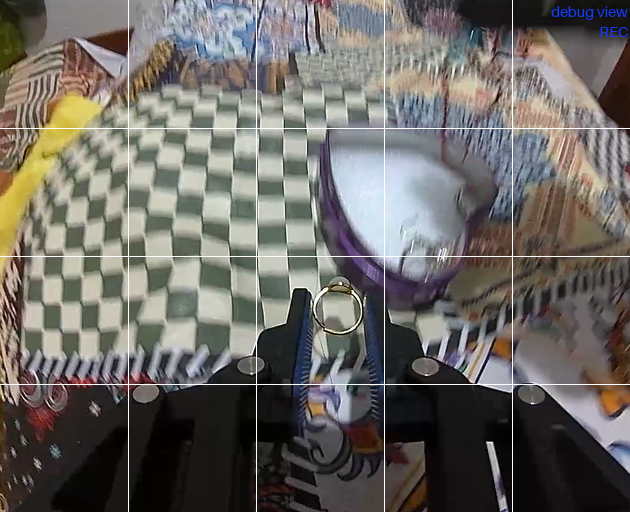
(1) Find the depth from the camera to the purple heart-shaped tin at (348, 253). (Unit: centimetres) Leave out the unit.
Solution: 15.8
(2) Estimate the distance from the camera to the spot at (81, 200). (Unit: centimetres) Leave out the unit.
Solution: 16.7
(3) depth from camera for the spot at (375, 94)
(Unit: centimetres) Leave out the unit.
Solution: 23.1
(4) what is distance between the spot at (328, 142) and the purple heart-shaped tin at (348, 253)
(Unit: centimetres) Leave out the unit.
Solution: 6.1
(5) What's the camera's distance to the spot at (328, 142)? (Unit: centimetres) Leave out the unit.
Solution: 17.4
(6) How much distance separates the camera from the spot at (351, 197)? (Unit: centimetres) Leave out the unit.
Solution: 17.2
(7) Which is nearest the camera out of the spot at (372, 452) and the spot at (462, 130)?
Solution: spot at (372, 452)
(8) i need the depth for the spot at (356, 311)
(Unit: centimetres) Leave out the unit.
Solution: 16.5
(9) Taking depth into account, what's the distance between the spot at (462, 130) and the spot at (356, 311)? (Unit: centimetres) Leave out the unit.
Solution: 16.4
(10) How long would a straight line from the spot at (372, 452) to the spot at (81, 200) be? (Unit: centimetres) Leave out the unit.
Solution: 19.5
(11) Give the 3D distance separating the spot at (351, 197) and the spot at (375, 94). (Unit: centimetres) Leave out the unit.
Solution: 10.9
